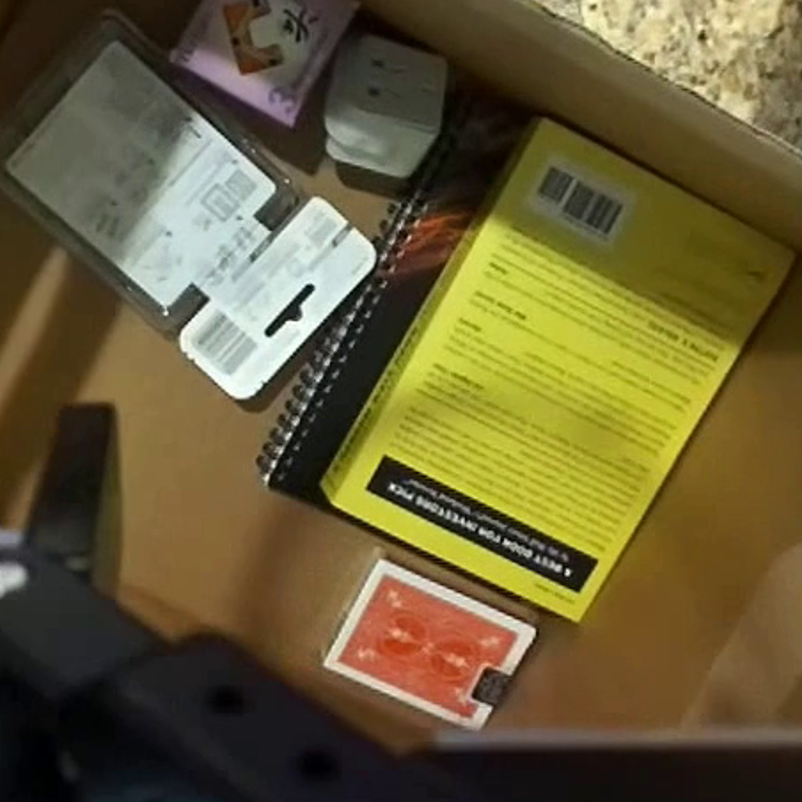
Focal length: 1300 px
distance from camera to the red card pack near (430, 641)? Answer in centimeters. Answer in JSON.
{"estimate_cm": 67.2}
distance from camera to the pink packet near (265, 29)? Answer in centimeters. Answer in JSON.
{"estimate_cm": 56.0}
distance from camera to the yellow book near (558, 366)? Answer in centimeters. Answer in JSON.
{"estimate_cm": 61.9}
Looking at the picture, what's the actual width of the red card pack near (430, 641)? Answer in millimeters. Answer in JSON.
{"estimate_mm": 93}
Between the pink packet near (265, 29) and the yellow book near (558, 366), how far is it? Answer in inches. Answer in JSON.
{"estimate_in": 8.3}
